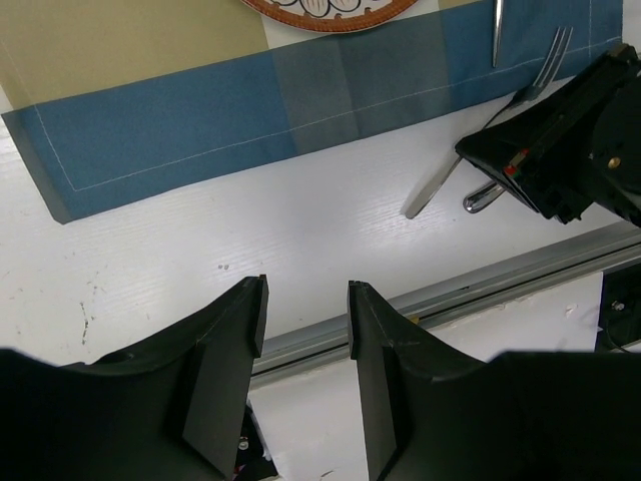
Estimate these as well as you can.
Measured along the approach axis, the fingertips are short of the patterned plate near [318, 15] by 0.21 m.
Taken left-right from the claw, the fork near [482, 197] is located 0.16 m right.
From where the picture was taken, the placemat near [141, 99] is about 0.28 m away.
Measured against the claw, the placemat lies left.
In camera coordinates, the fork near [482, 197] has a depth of 0.37 m.
